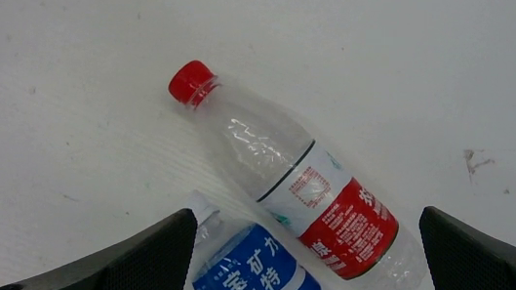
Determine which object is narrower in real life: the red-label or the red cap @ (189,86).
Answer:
red cap
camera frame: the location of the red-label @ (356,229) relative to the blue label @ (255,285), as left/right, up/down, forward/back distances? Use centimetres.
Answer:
right by 6.6, up by 3.1 and forward by 2.3
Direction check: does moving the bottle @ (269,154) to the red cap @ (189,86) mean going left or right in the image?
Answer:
left
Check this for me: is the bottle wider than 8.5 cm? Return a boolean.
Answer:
False
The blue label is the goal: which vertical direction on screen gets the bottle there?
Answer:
down
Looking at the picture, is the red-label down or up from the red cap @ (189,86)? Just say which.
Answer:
down
